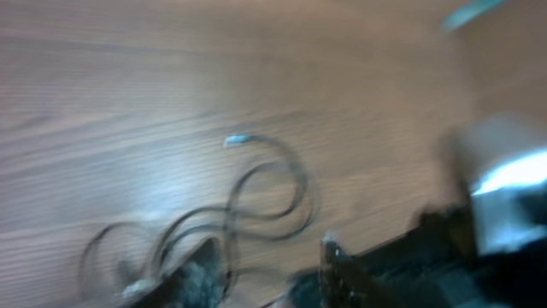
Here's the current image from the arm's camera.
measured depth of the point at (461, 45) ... 80.5 cm.
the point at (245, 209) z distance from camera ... 38.8 cm.
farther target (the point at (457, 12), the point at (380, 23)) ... The point at (457, 12).
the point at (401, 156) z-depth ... 57.1 cm.
